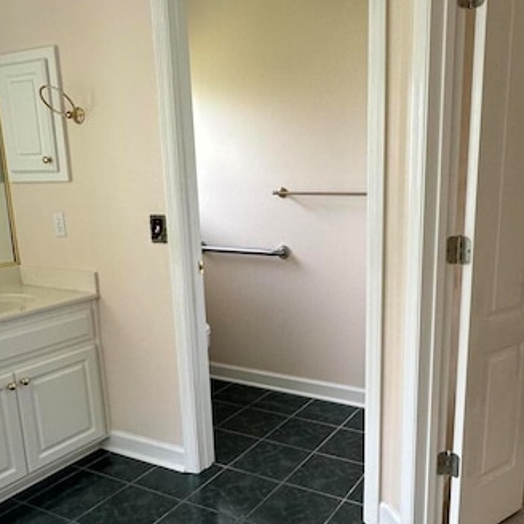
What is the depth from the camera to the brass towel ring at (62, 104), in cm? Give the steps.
Edge pixels: (40, 86), (83, 124)
Real span across the line of sight ~ 25.1 cm
Span in pixels = sqrt((83 - 40)**2 + (124 - 86)**2) = 57 px
Focal length ~ 560 px
Depth = focal length * real span / span in pixels = 560 * 25.1 / 57 = 246.6 cm
